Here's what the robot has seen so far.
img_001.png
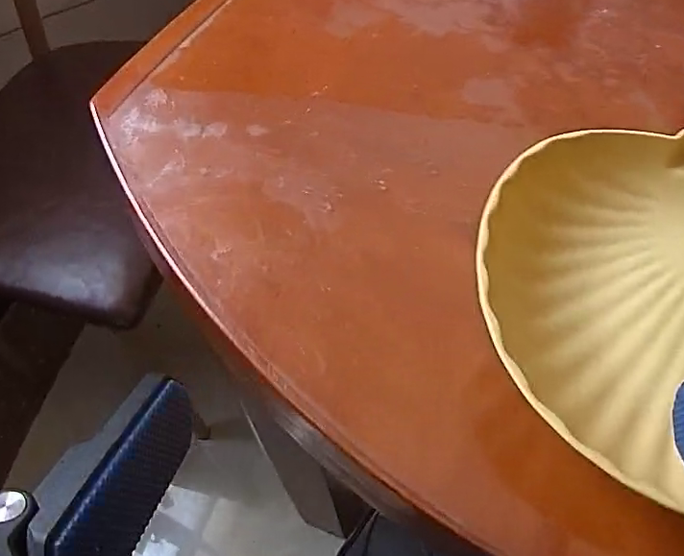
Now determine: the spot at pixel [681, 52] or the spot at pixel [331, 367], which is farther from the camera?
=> The spot at pixel [681, 52].
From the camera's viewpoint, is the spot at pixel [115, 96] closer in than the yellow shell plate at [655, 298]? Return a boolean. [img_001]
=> False
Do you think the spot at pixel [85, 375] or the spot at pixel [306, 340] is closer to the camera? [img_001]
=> The spot at pixel [306, 340].
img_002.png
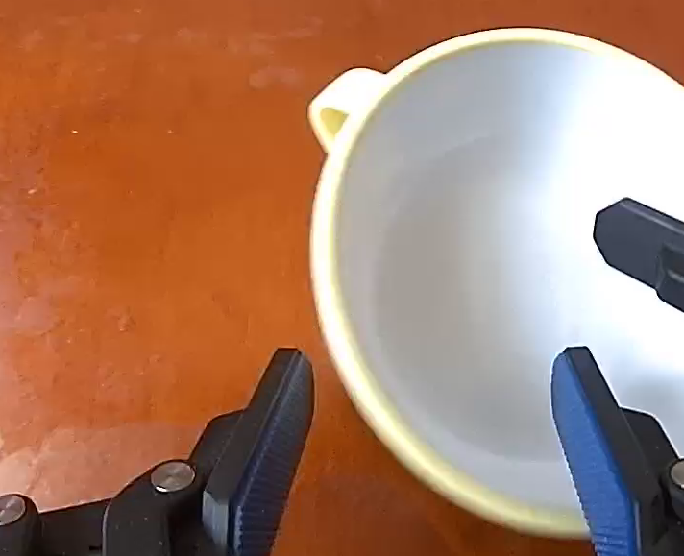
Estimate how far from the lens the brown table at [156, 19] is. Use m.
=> 0.173 m.
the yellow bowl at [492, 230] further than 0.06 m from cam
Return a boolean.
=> True
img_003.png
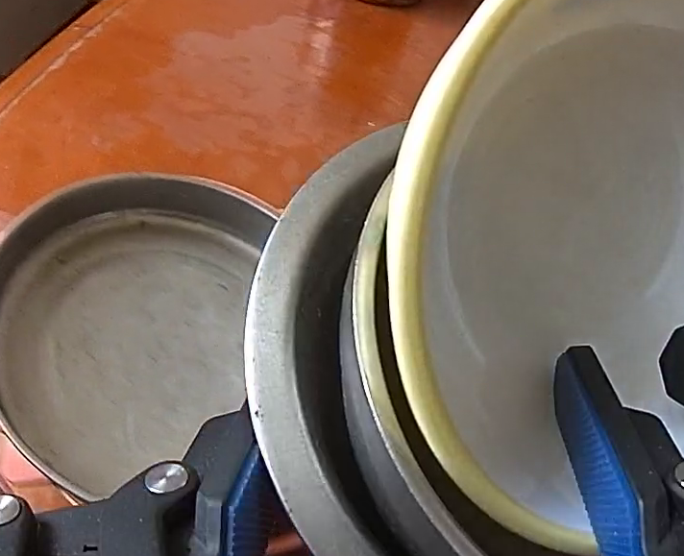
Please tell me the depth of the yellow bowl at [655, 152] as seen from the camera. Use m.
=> 0.112 m.
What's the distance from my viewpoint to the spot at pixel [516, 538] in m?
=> 0.095 m.
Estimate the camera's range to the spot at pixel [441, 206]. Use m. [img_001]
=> 0.209 m.
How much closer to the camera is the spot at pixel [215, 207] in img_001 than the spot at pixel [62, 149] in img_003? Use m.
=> 0.070 m.
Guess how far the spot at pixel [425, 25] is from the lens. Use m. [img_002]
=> 0.182 m.
